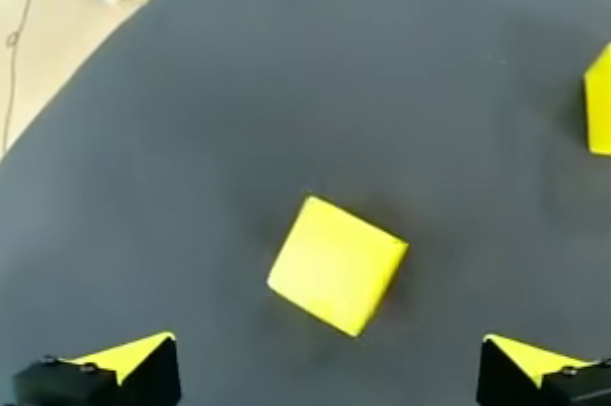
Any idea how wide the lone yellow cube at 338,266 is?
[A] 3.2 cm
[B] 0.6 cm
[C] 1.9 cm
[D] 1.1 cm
A
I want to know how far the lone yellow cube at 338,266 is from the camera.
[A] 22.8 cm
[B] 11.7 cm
B
